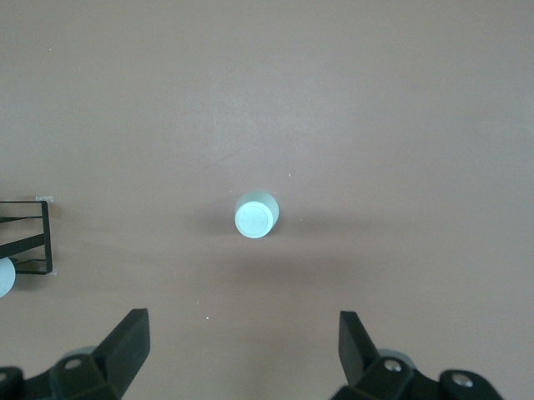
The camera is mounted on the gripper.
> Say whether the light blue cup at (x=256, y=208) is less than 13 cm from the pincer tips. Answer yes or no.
no
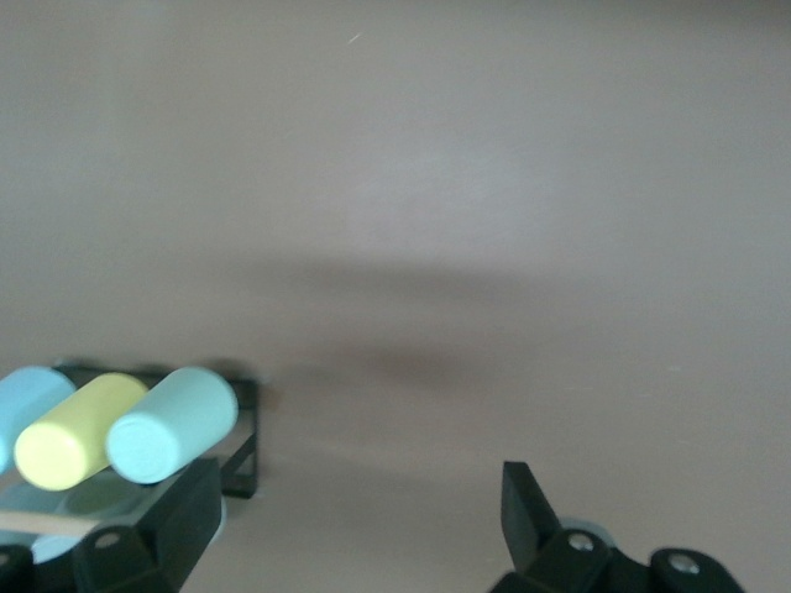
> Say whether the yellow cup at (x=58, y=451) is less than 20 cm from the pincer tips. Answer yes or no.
no
